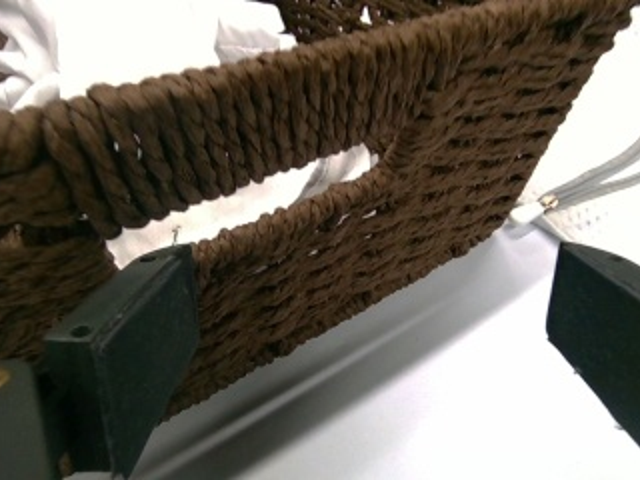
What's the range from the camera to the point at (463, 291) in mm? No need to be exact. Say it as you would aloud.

One hundred ninety-five millimetres

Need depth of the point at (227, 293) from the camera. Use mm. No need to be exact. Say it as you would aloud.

One hundred twenty-three millimetres

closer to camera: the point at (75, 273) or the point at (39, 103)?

The point at (75, 273)

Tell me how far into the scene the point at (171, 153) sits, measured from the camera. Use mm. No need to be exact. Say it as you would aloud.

Eighty-four millimetres

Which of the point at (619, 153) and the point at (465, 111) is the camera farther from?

The point at (619, 153)

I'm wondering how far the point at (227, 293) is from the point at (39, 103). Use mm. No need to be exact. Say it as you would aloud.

One hundred forty-seven millimetres

